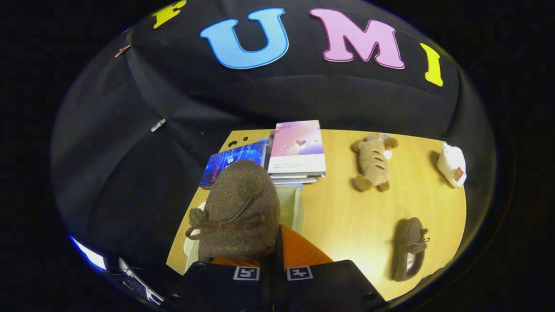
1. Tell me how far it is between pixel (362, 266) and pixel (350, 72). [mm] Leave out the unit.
709
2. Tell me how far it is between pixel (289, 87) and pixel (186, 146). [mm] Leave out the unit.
736
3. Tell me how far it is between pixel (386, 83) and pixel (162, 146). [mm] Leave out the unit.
1166
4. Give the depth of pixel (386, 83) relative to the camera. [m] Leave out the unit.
0.42
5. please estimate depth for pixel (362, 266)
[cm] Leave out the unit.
24
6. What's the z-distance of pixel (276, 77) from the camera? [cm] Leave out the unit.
54
